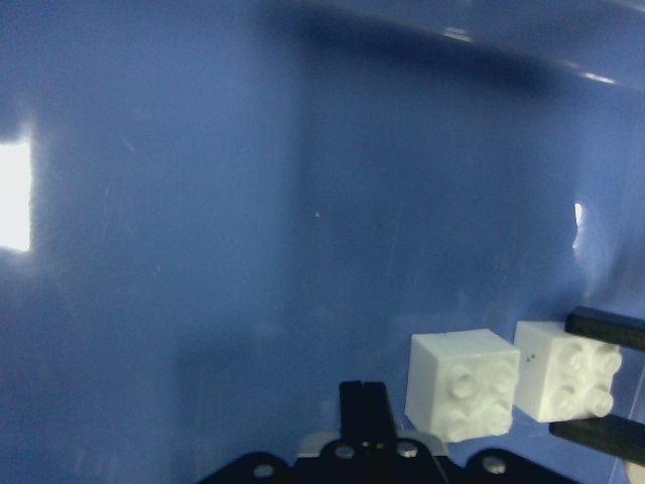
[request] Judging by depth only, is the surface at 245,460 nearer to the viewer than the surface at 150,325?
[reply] yes
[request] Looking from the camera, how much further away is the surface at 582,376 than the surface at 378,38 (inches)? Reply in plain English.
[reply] From the camera, the surface at 582,376 is more distant than the surface at 378,38 by 1.1 inches.
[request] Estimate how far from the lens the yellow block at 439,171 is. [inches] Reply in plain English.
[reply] I'd need a view that shows the yellow block, and this one doesn't.
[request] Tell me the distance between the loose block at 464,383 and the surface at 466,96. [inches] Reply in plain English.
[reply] Straight-line distance, the loose block at 464,383 to the surface at 466,96: 3.7 inches.
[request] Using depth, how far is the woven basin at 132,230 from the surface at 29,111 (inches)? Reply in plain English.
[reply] I can't tell, because I don't see any woven basin.
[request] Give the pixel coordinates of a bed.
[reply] I can't tell, because I don't see any bed.
